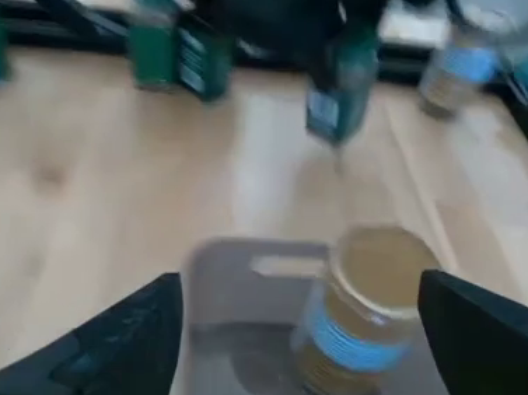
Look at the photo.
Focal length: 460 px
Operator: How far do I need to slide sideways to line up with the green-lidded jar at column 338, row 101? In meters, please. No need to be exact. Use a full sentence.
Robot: To be in line with the green-lidded jar at column 338, row 101, the fingertips should slide 0.06 m to the right.
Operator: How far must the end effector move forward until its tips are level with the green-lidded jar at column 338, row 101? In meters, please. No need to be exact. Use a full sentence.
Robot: Only counting the approach direction, the green-lidded jar at column 338, row 101 is forward of the fingertip plane by 0.29 m.
